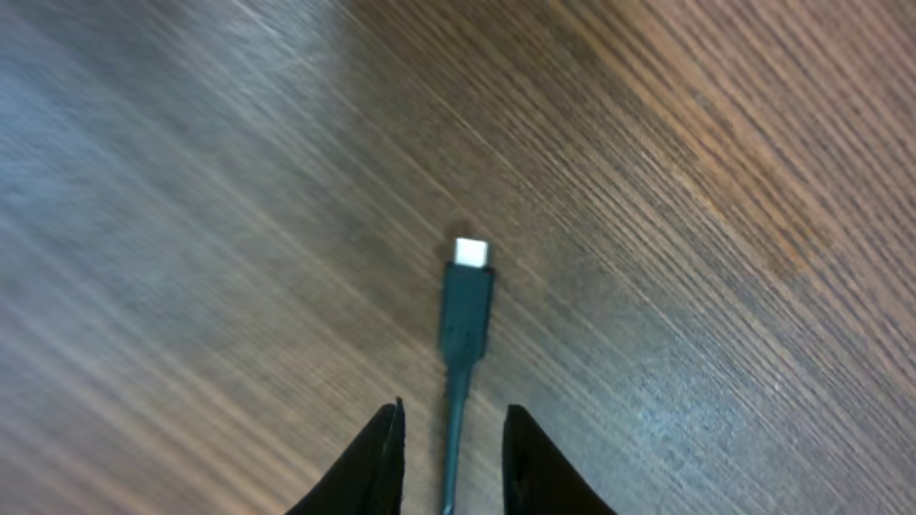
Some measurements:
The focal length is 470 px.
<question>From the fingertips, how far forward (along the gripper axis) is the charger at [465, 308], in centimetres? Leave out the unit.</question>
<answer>2.9</answer>
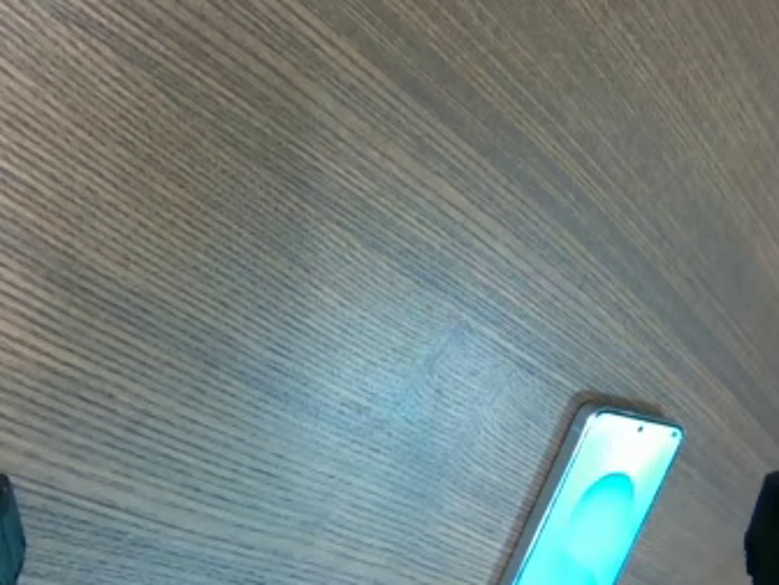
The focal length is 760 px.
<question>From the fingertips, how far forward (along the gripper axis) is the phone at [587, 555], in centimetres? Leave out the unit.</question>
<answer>15.9</answer>
